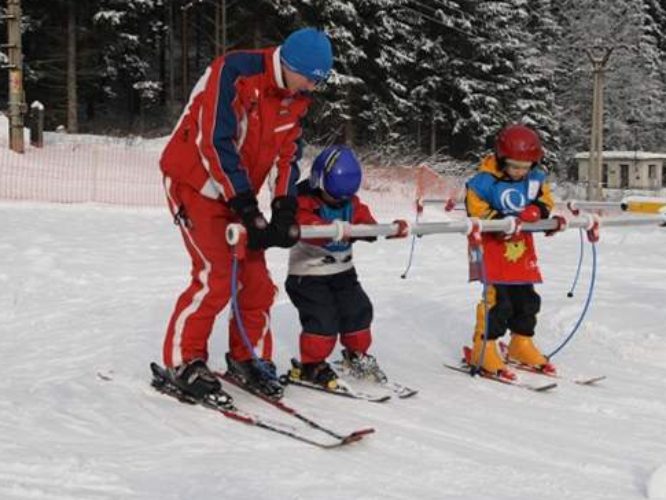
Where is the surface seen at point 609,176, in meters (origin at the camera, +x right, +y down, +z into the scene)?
(17.36, -4.61, 48.92)

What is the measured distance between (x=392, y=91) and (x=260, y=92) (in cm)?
2782

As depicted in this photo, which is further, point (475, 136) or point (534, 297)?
point (475, 136)

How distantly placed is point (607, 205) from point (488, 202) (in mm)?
1427

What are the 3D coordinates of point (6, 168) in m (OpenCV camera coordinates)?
(-8.03, -2.03, 20.42)

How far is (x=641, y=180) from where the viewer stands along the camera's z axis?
157ft

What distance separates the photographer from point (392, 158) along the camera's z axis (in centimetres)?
2978

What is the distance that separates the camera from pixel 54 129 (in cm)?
3512

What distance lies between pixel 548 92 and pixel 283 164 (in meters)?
39.8

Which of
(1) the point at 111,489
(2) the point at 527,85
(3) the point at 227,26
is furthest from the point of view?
(2) the point at 527,85

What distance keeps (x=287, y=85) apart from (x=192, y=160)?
27.7 inches

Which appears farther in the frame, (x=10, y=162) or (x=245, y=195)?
(x=10, y=162)

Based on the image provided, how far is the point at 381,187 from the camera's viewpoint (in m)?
25.8

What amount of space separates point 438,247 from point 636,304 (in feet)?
18.5

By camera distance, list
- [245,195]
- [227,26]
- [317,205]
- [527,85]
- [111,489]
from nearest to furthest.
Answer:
[111,489], [245,195], [317,205], [227,26], [527,85]

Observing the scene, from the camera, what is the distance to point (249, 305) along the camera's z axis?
5029 millimetres

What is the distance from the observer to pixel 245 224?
172 inches

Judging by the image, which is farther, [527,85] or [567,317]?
[527,85]

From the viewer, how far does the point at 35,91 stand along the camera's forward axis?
119 ft

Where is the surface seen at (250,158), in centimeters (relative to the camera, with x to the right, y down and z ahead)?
(-50, -56, 491)

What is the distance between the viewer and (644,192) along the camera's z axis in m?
46.0

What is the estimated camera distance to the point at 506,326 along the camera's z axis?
5689mm

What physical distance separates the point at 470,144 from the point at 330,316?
1316 inches
